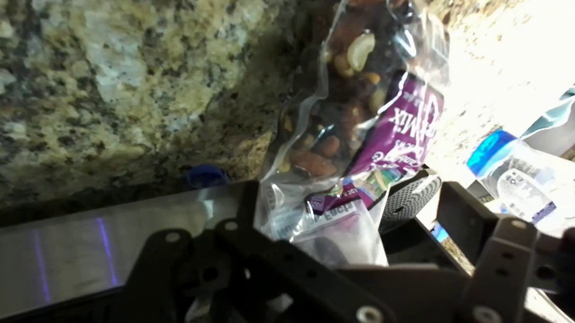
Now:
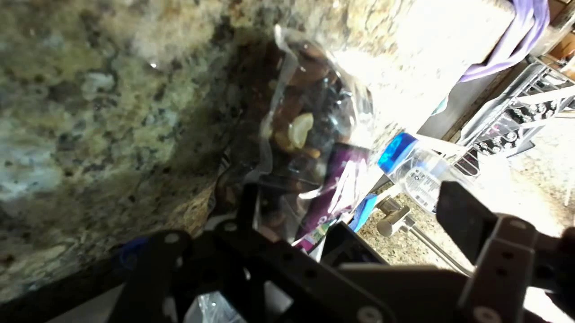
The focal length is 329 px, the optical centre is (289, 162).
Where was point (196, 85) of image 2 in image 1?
[265, 5]
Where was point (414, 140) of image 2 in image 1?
[514, 139]
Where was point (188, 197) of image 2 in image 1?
[253, 135]
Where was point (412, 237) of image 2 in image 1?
hidden
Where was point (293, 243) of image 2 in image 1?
[341, 175]
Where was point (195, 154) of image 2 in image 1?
[261, 86]
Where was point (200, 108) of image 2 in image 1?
[268, 33]
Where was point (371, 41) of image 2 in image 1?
out of view
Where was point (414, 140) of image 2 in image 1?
[514, 140]
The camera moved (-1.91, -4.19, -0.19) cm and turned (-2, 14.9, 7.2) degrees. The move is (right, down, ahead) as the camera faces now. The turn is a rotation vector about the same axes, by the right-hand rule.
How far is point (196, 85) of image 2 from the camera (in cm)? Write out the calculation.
In image 1: (265, 5)
Lens distortion: small
With the camera's turn undone = (265, 5) rotated by (2, -14.9, -7.2) degrees = (152, -10)
Disparity in y = -10 - 85 = -95 px
Pixels from centre = -10 - 162 = -172 px
Depth = (focal length * move down - pixels from centre * move ahead) / disparity = (329 * (-4.19) - (-172) * (-0.19)) / (-95) = (-1378.51 - 32.68) / (-95) = -1411.19 / (-95) = 14.9 cm
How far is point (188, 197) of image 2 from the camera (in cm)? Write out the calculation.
In image 1: (253, 135)
Lens distortion: small
With the camera's turn undone = (253, 135) rotated by (2, -14.9, -7.2) degrees = (157, 132)
Disparity in y = 132 - 197 = -65 px
Pixels from centre = 132 - 162 = -30 px
Depth = (focal length * move down - pixels from centre * move ahead) / disparity = (329 * (-4.19) - (-30) * (-0.19)) / (-65) = (-1378.51 - 5.7) / (-65) = -1384.21 / (-65) = 21.3 cm
